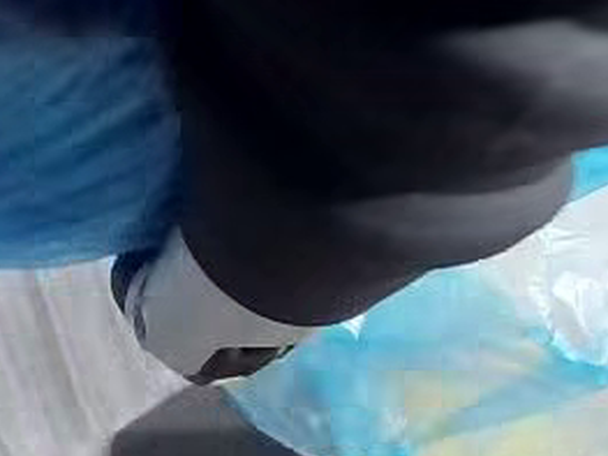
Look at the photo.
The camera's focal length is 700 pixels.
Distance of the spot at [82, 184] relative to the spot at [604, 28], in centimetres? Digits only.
8.3
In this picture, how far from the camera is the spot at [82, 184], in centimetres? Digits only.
11.7
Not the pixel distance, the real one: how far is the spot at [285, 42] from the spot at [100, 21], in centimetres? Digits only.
3.4
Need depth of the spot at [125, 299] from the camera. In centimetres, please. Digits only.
15.0
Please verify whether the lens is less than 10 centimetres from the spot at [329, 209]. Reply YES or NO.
YES.
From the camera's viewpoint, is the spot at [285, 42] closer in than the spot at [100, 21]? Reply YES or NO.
YES.
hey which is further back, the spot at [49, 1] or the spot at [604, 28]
spot at [49, 1]
